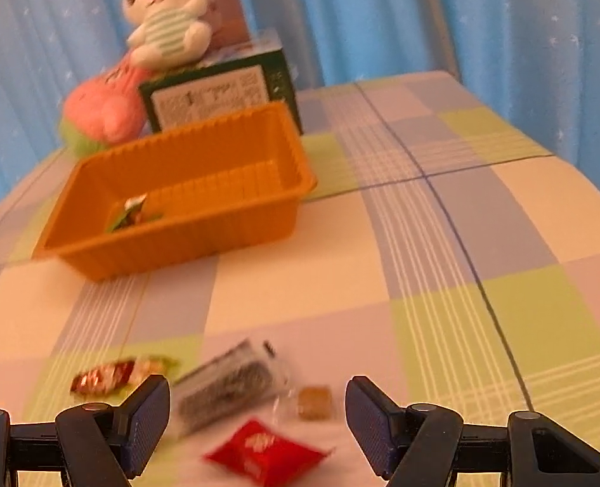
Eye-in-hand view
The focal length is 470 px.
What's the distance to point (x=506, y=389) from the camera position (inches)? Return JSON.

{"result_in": 10.6}

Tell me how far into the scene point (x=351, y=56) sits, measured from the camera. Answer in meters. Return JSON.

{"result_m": 0.913}

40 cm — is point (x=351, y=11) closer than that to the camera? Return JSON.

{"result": false}

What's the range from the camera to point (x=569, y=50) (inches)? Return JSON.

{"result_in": 28.7}

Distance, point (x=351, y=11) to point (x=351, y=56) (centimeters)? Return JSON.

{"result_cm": 9.5}

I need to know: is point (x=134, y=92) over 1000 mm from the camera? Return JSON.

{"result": false}

